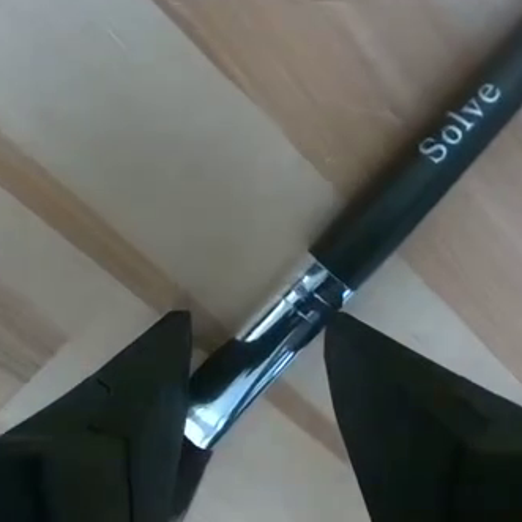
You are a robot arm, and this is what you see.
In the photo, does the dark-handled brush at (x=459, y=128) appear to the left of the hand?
No
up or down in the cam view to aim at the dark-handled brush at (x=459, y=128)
Up
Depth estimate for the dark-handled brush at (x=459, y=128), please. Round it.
9 centimeters
